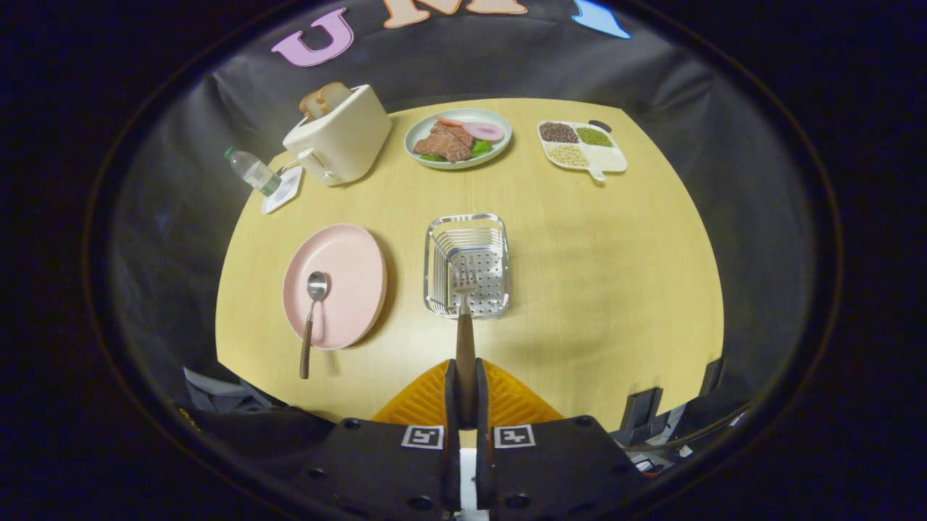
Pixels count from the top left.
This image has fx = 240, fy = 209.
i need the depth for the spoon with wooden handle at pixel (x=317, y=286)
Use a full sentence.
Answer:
The image puts the spoon with wooden handle at pixel (x=317, y=286) at a depth of 32.4 cm.
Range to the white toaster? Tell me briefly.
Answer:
The white toaster is at a depth of 31.0 cm.
